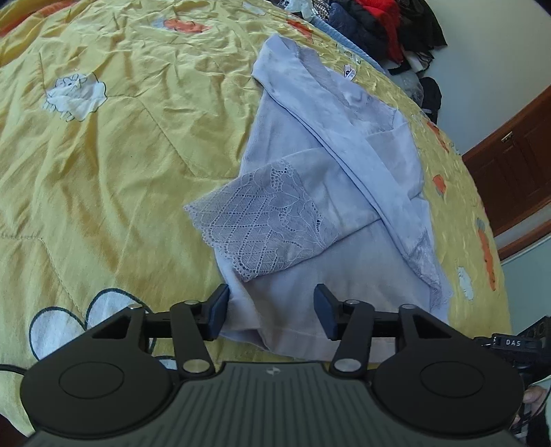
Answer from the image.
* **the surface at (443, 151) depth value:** 671 millimetres.
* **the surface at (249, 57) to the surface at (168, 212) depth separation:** 146 millimetres.
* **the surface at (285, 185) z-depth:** 220 millimetres.
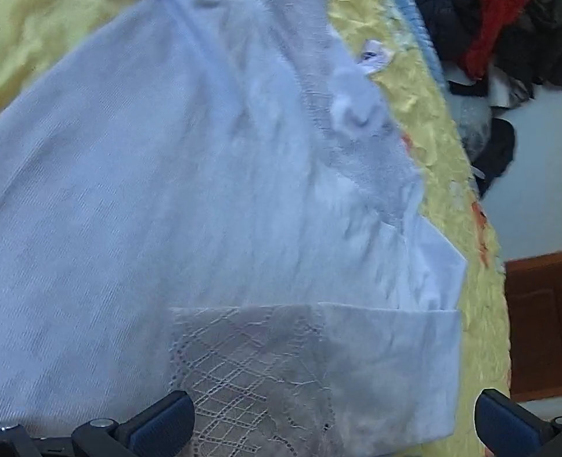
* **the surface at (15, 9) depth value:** 123 millimetres.
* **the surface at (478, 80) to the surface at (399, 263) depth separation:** 1266 millimetres.
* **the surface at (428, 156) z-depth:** 556 millimetres.
